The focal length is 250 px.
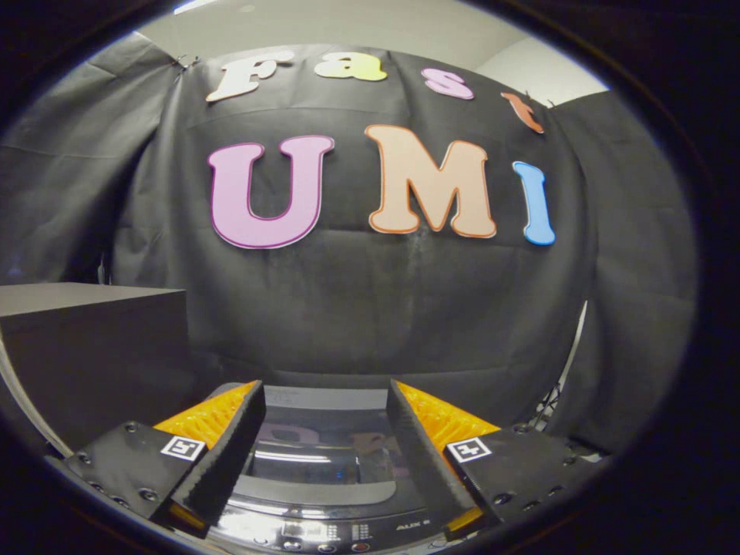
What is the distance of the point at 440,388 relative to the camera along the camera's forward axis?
0.579 m

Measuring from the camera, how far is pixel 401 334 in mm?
553

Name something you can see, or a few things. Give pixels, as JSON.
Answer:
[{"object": "dark box-shaped block", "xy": [90, 347]}, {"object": "washing machine", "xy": [329, 509]}]

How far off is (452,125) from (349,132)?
0.292m

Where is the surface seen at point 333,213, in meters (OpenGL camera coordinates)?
(-0.072, 0.152, -0.499)

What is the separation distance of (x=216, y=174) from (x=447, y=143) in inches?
22.16

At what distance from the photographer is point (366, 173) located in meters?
0.494

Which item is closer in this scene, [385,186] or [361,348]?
[385,186]

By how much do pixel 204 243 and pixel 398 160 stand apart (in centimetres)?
48.5

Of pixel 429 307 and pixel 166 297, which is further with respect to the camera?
pixel 429 307

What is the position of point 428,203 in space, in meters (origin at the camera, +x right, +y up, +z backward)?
(0.130, 0.180, -0.514)

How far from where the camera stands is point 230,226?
1.594 ft

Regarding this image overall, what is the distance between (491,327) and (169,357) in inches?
26.74

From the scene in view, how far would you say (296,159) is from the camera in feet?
1.546

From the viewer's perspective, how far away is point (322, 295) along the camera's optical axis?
524 millimetres

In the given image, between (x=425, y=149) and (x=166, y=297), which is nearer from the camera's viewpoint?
(x=166, y=297)

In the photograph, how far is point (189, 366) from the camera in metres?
0.304

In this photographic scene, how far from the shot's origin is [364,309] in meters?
0.536
